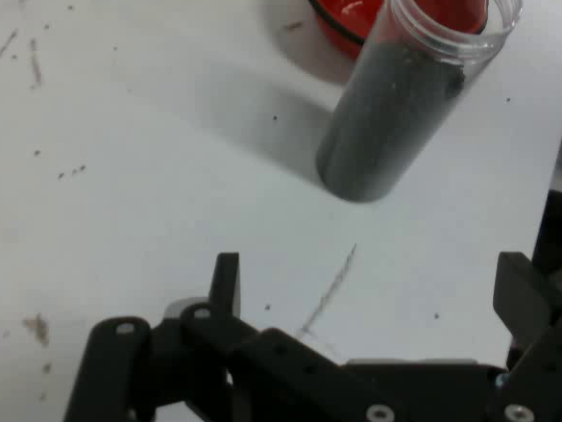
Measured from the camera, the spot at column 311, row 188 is 16.8 inches away.
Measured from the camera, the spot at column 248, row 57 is 18.2 inches away.
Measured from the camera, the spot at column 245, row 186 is 16.4 inches away.
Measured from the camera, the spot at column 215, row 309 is 5.6 inches away.
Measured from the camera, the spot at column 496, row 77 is 19.5 inches away.
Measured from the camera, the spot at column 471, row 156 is 18.1 inches away.
